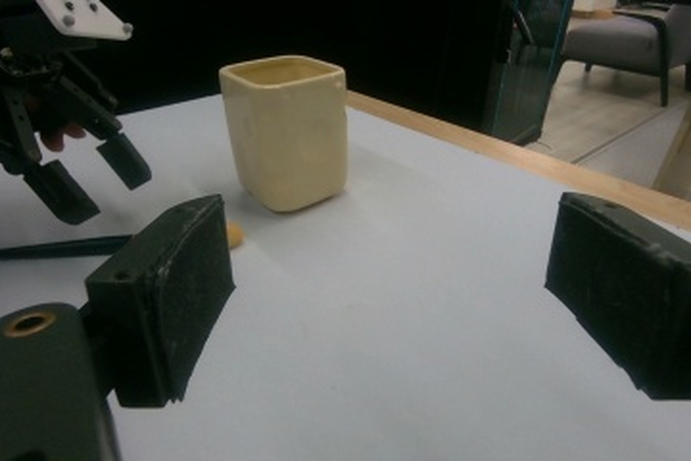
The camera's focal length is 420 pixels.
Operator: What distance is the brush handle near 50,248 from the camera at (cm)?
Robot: Approximately 30.8cm.
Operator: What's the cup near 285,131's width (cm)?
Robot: 9.6cm
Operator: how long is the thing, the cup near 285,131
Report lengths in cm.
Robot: Around 13.7cm long.
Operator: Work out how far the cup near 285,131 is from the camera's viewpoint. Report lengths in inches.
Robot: The cup near 285,131 sits about 12.3in away.
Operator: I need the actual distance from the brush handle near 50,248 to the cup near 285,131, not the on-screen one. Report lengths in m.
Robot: My estimate is 0.195m.
